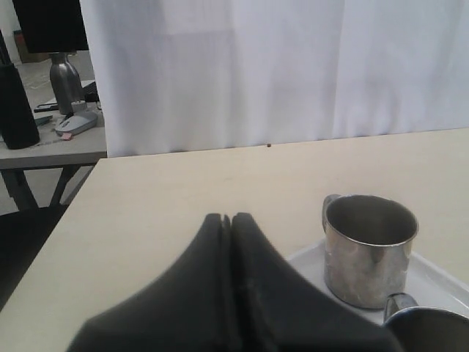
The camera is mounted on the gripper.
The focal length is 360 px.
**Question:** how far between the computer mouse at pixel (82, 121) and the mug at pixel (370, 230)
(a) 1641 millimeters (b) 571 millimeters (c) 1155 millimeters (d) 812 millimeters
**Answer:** d

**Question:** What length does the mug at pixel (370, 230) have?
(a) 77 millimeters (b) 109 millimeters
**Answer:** b

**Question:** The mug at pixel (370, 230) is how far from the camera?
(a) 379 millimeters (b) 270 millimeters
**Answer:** a

